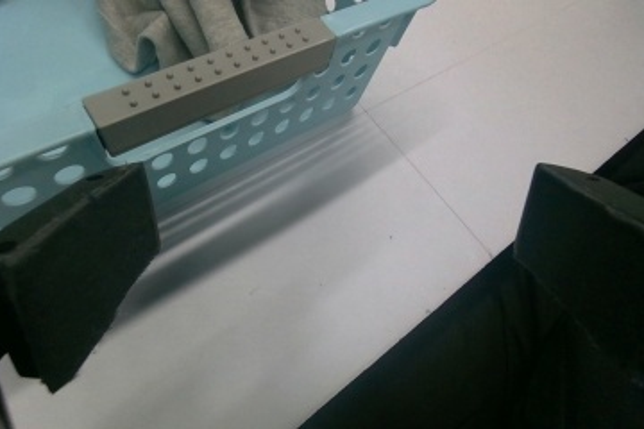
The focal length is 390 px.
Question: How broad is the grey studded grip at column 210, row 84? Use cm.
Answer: 1.6 centimeters

